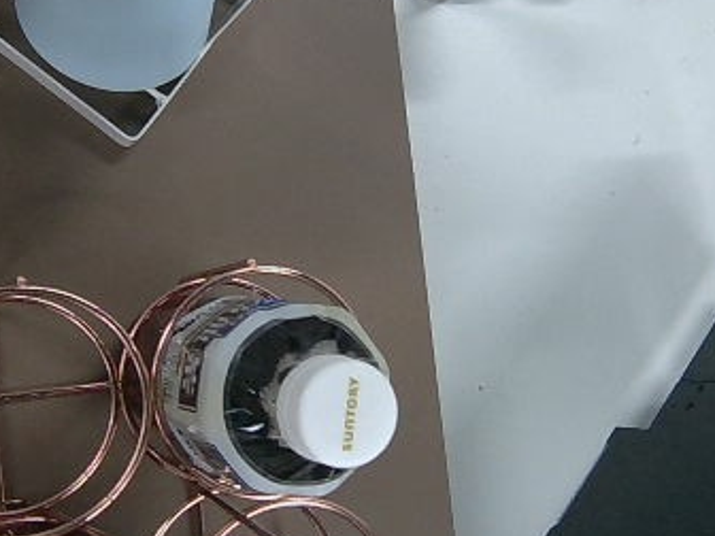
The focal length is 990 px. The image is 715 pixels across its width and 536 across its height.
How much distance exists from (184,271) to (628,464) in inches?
13.38

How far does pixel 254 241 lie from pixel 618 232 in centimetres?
32.4

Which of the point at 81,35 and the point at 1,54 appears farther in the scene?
the point at 1,54

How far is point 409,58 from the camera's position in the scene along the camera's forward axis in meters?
0.652

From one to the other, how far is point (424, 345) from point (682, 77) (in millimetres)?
362

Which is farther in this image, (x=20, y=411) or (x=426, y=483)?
(x=426, y=483)

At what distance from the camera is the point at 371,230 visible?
51.4 centimetres

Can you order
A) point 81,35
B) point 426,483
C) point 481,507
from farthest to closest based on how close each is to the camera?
1. point 481,507
2. point 426,483
3. point 81,35

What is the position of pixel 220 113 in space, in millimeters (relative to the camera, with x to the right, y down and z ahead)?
(-68, -76, 487)

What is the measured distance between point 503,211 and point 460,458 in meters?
0.167

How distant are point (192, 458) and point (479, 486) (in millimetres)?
342

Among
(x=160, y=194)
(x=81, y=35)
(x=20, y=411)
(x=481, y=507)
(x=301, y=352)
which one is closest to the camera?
(x=301, y=352)

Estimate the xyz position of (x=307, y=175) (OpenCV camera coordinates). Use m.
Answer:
(-0.026, -0.047, 0.503)

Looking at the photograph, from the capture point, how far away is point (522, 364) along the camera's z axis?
2.175ft

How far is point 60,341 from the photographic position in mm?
445

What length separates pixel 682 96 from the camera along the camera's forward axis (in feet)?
2.456

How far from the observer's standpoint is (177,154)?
0.476 meters

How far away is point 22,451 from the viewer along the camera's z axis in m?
0.433

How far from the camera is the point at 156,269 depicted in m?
0.466

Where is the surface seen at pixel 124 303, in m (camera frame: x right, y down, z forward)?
(-0.109, 0.016, 0.458)

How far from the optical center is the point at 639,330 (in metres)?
0.707

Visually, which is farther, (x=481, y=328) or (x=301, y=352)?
(x=481, y=328)

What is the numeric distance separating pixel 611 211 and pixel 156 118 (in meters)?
0.366
